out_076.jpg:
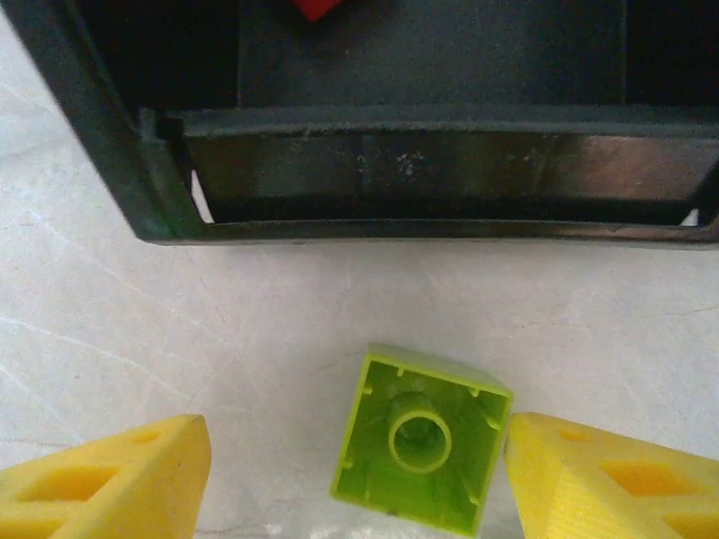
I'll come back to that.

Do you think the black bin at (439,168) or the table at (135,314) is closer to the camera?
The black bin is nearer the lens.
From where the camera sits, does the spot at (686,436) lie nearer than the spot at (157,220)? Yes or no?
no
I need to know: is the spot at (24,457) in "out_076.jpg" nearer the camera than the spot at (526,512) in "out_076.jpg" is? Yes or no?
no
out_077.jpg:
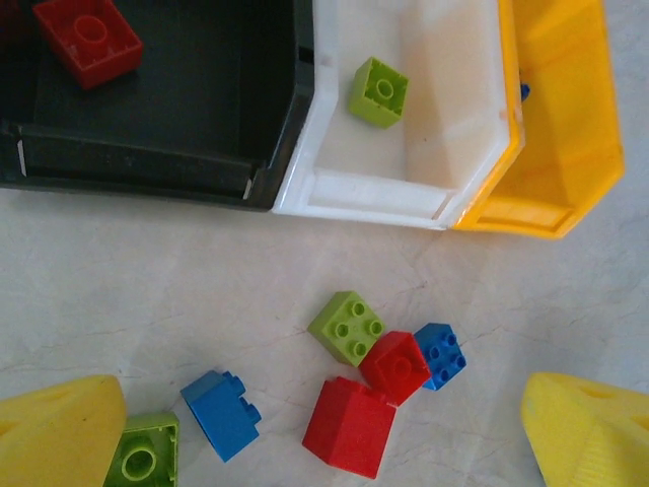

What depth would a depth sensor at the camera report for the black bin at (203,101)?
The depth is 223 millimeters.
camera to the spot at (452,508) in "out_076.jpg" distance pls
Roughly 95 millimeters from the viewpoint.
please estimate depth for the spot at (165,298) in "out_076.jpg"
Depth: 117 millimeters.
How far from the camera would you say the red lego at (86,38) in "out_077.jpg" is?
I'd estimate 182 millimeters.
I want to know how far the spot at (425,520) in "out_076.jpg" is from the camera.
Estimated at 91 millimeters.
